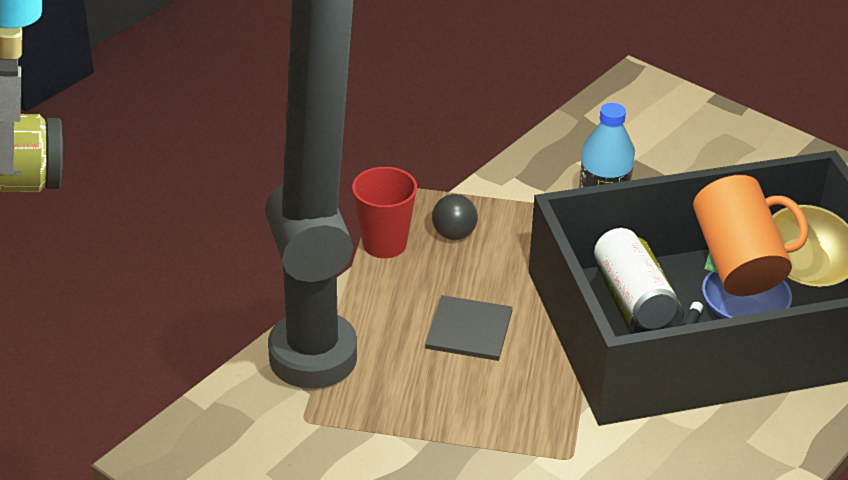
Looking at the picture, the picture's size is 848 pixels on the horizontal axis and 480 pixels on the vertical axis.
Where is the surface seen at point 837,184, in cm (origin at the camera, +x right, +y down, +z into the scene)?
(49.3, -6.6, 195.7)

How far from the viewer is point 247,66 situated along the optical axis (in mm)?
3409

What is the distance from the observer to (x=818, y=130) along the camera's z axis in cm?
327.0

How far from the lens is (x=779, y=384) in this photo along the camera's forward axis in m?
1.82

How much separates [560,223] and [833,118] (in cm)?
154.7

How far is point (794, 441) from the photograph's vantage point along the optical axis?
5.824ft

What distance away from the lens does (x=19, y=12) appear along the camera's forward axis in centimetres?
144.0

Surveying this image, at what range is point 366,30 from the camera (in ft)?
11.55

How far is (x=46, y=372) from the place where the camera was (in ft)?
8.92

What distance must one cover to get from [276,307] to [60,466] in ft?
1.59

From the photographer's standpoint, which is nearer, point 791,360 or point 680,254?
point 791,360

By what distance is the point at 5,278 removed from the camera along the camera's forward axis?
9.494ft

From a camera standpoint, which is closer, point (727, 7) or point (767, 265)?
point (767, 265)

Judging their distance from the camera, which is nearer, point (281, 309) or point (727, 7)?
point (281, 309)

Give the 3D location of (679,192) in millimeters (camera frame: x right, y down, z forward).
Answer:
(302, -56, 1939)

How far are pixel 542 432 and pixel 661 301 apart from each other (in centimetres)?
19.1

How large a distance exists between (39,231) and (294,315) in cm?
133.8
